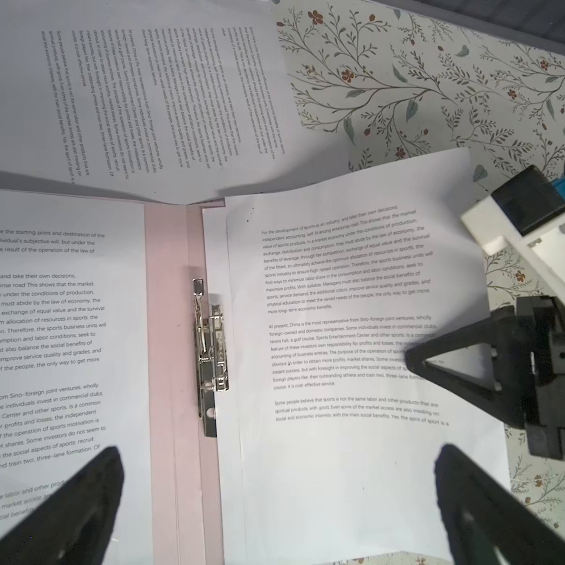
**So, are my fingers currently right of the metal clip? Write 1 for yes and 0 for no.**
1

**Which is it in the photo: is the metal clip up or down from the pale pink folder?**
up

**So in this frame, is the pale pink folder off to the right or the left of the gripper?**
left

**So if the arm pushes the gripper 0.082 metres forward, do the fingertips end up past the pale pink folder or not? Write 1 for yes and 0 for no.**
0

